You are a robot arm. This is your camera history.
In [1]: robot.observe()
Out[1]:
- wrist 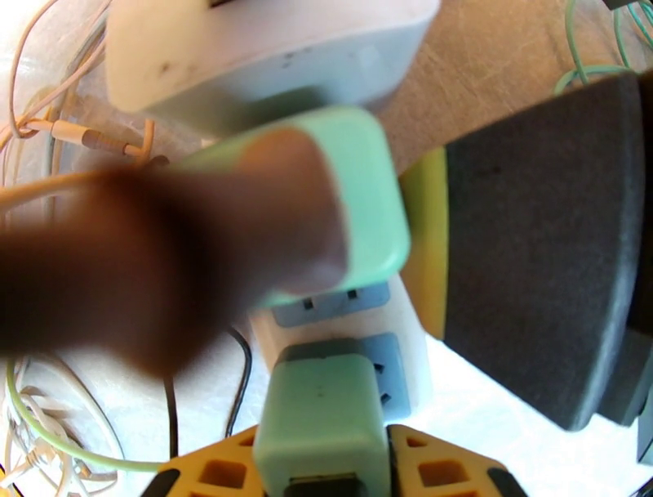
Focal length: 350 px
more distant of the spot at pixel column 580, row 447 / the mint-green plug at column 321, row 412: The spot at pixel column 580, row 447.
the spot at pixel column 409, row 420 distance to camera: 136 mm.
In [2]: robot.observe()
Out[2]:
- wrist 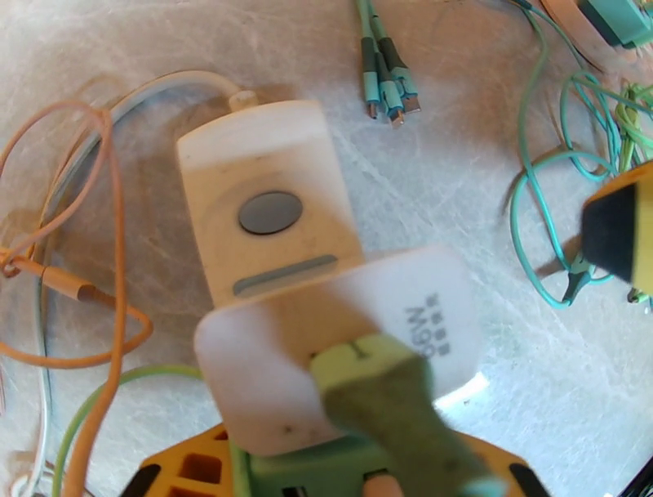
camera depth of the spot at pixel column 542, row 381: 154 mm.
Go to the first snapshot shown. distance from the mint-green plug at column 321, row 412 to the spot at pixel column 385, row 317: 39 mm.
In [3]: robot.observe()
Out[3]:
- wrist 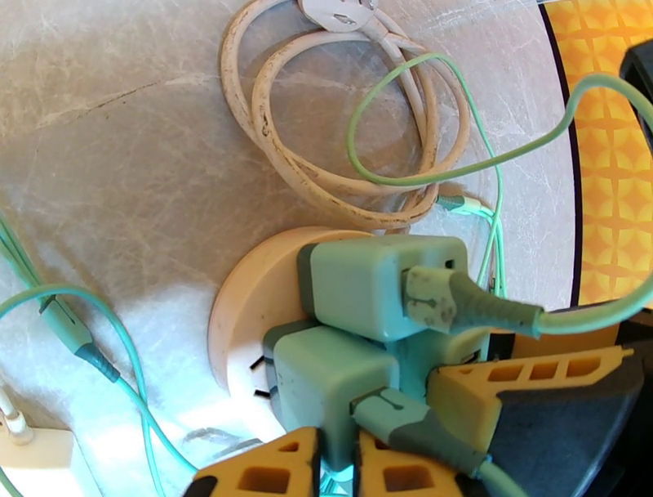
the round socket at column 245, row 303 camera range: 113 mm.
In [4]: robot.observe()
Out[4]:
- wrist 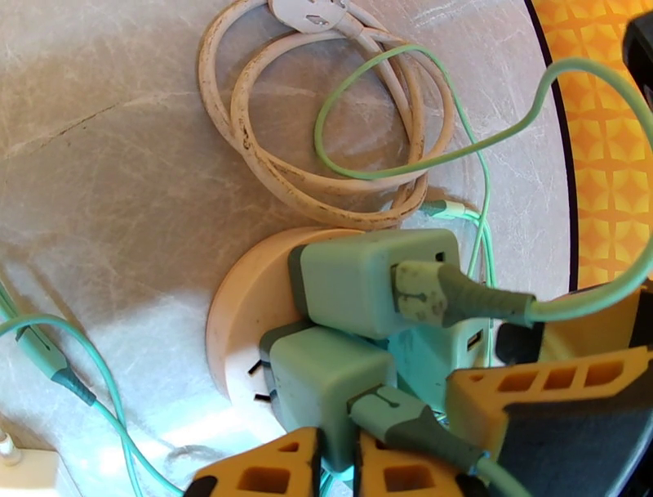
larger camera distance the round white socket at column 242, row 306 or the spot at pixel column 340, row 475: The round white socket at column 242, row 306.
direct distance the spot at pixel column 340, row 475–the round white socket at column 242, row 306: 64 mm.
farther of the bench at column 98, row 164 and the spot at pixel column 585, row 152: The spot at pixel column 585, row 152.
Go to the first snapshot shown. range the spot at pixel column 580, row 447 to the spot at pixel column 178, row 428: 233 mm.
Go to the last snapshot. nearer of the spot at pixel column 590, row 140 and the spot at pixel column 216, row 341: The spot at pixel column 216, row 341.
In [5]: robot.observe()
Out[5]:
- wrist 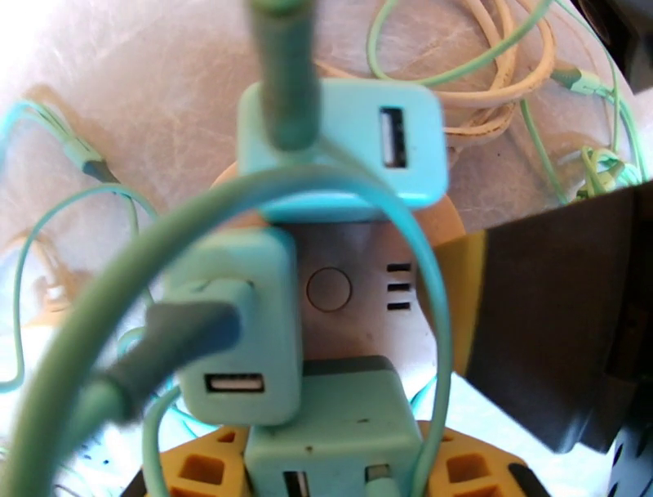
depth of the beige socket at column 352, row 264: 107 mm.
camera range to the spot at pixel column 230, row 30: 120 mm.
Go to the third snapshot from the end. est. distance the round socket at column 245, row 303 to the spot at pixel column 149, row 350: 50 mm.
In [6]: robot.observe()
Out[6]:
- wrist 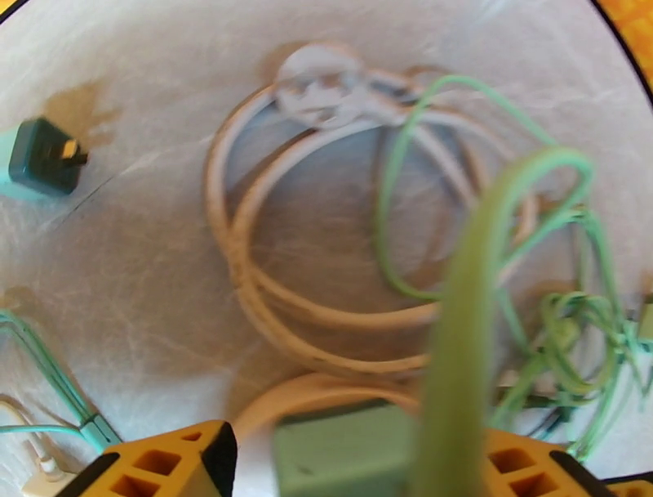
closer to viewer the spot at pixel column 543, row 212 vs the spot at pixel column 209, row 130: The spot at pixel column 209, row 130.
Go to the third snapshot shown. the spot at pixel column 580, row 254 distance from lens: 422 mm.
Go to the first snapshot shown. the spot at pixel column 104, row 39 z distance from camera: 105 mm.
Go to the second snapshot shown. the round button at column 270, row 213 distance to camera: 103 mm.
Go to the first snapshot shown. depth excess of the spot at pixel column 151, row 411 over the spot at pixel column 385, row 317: 46 mm.
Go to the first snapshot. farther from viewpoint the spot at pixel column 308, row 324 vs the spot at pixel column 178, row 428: The spot at pixel column 178, row 428.
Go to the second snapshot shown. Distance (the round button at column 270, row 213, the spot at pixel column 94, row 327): 98 mm.
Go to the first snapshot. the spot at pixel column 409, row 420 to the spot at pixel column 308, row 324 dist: 76 mm.
